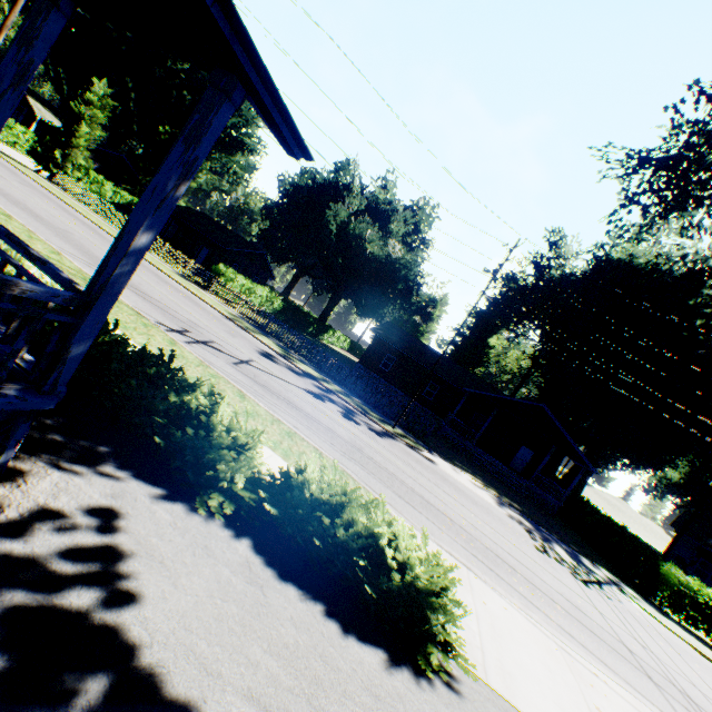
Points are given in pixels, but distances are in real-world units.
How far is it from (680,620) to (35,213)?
36.1 m

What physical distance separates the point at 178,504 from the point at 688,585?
80.9 feet

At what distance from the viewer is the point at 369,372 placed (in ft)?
117

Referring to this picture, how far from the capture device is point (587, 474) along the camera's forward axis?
48.8 meters

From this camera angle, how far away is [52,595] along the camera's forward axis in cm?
292

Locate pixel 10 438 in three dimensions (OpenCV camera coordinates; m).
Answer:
(-3.26, 0.78, 3.36)

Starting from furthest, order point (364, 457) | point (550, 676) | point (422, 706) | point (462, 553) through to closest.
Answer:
point (364, 457), point (462, 553), point (550, 676), point (422, 706)

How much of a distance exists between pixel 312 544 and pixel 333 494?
800 millimetres

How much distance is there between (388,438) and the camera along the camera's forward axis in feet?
54.4

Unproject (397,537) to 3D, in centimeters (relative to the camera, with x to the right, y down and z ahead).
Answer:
(66, 288, 563)

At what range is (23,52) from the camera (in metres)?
3.79

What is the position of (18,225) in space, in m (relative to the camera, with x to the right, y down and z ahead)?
(-11.14, -4.31, 11.74)

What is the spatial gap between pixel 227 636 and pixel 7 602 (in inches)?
71.5

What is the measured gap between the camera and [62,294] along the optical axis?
304 centimetres

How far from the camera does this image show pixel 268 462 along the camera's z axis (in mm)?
7082

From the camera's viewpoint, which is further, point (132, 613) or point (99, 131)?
point (99, 131)

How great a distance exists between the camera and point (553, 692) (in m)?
5.82

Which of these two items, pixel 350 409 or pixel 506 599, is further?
pixel 350 409

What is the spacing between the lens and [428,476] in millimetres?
14398

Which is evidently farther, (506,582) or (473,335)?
(473,335)

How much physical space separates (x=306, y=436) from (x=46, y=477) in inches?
261

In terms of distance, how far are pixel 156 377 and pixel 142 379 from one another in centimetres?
19

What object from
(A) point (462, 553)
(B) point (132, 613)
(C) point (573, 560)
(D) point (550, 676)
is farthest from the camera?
(C) point (573, 560)
